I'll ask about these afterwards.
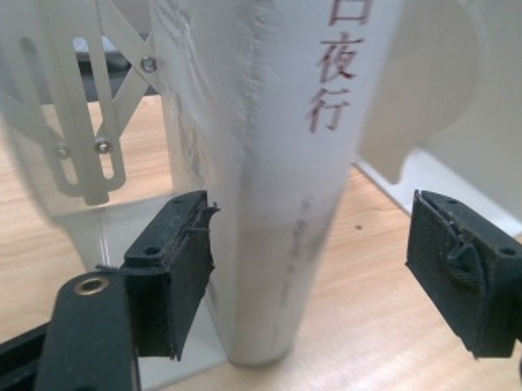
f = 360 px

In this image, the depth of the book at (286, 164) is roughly 110 mm.
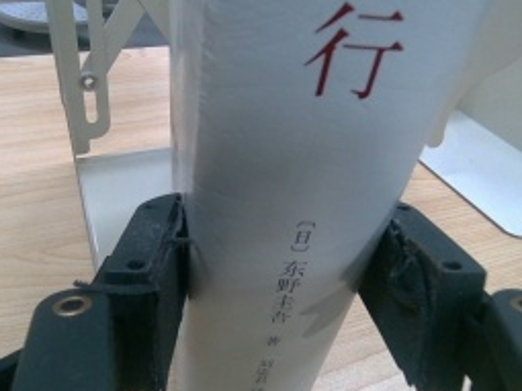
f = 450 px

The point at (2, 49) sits 1588 mm from the camera.
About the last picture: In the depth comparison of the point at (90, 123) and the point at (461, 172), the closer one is the point at (90, 123).
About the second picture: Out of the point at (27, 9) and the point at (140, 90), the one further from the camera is the point at (27, 9).
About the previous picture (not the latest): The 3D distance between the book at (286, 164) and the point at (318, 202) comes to 23 mm.
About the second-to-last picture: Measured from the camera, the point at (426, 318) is 213 mm away.
